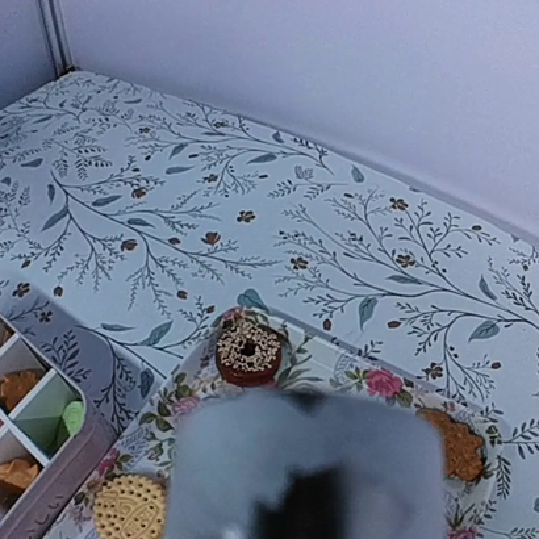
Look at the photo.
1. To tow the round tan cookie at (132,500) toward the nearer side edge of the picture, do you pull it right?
No
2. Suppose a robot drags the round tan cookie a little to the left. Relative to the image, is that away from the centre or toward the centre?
Away from the centre
